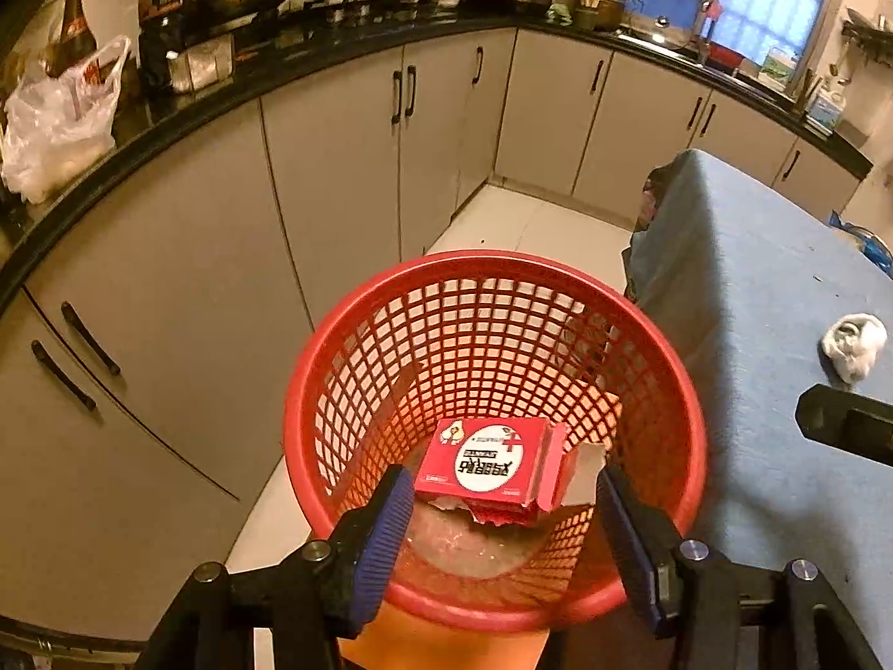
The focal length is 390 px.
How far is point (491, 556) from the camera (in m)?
0.297
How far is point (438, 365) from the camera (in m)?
0.288
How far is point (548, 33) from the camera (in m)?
1.014
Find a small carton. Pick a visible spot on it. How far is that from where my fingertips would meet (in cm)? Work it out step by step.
Where the fingertips would meet: pixel (505, 472), depth ~ 13.1 cm
Small carton: pixel (503, 468), depth ~ 28.4 cm
Ahead = object depth - fingertip depth = 28.4 - 13.1 = 15.3 cm
Right of the fingertips ~ -0.2 cm
Down from the fingertips ~ 3.8 cm
Distance = sqrt(ahead**2 + right**2 + down**2) = sqrt(15.3**2 + (-0.2)**2 + 3.8**2) = 15.8 cm
